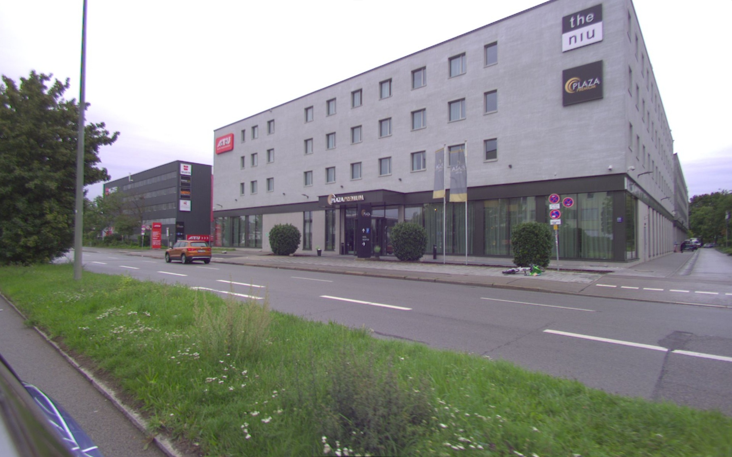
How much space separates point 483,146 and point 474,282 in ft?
44.2

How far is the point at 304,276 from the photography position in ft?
58.7

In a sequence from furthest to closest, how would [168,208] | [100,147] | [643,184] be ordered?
[168,208]
[643,184]
[100,147]

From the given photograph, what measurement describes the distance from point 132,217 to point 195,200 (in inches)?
384

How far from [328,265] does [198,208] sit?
40127 millimetres

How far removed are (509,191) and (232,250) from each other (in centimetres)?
3194

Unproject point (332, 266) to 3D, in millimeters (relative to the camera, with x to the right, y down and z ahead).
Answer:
(-1646, 2291, 22686)

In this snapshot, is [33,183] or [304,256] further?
[304,256]

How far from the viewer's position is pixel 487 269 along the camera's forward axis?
60.8ft

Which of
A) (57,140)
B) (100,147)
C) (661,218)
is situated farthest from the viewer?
(661,218)

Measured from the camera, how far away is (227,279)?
1574 centimetres

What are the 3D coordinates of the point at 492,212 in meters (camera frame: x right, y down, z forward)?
(8.68, -0.95, 25.06)

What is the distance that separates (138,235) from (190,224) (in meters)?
6.95

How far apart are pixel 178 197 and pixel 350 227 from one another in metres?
32.9

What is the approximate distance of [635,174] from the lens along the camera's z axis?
22.5 m

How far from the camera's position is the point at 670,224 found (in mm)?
45371

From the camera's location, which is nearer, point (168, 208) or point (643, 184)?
point (643, 184)

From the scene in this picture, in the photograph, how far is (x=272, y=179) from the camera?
136 ft

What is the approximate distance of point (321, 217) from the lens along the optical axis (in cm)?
3574

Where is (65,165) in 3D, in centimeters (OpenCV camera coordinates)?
(-1274, -257, 1644)

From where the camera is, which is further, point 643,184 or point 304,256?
point 304,256

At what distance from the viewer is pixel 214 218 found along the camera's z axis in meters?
58.1

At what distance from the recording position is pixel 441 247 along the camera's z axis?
27.4 meters
